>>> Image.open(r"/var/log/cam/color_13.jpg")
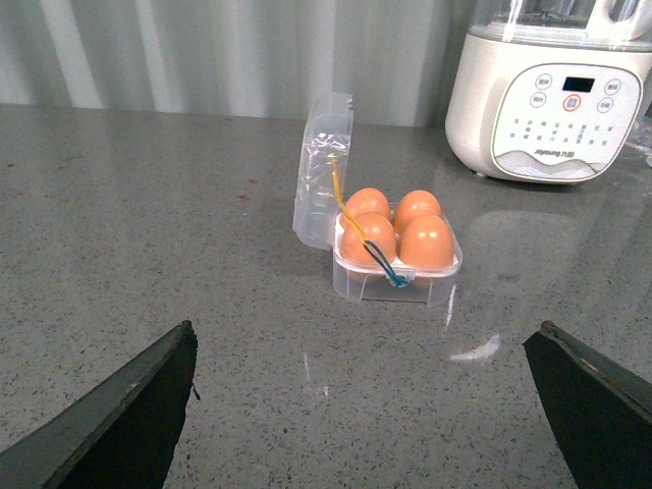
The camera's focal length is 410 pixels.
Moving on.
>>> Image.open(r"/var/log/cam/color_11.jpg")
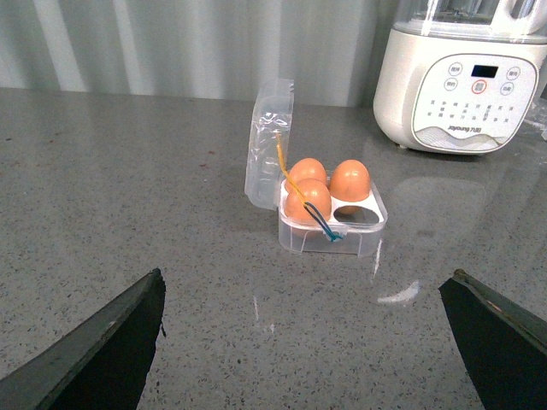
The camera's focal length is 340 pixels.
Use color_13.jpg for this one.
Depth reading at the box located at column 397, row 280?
Approximately 295 mm.
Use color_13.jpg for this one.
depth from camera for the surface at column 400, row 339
Around 285 mm.
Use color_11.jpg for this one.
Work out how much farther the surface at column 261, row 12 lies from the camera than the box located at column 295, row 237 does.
Close to 351 mm.
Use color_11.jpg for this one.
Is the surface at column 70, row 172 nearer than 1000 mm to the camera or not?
yes
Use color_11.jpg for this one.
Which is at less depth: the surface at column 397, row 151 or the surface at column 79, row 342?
The surface at column 79, row 342, it seems.
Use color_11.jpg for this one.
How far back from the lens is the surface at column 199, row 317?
Roughly 252 mm.
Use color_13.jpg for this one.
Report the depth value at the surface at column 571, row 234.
Maybe 425 mm.
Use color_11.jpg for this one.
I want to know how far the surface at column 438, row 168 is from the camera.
Roughly 492 mm from the viewpoint.
